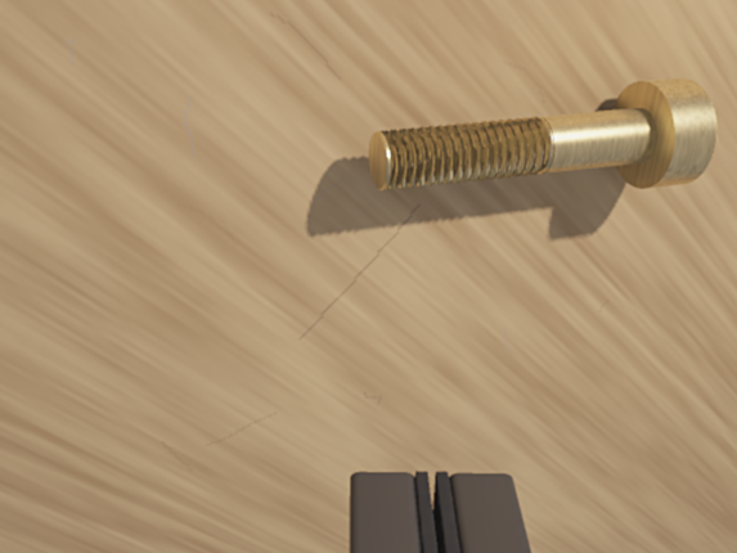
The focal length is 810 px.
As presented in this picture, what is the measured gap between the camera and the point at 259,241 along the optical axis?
0.749 ft

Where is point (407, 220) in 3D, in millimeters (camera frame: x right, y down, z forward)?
(11, -17, 241)

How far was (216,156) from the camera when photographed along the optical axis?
21.2 centimetres

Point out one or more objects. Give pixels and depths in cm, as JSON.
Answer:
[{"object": "bolt", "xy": [636, 136], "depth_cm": 22.4}]

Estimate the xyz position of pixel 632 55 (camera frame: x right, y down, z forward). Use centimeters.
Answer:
(7.6, -6.4, 23.8)

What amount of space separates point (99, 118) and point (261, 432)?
115 mm

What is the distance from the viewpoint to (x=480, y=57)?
8.76 inches

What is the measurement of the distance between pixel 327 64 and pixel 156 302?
8.2 cm

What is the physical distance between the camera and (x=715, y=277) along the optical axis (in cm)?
29.3

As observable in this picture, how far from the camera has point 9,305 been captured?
0.214 meters

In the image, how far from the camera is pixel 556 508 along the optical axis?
33.0cm

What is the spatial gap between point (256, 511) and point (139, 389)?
0.068 metres

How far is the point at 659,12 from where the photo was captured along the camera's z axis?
0.766ft

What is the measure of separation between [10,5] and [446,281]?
0.144 m

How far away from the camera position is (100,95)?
0.195 m
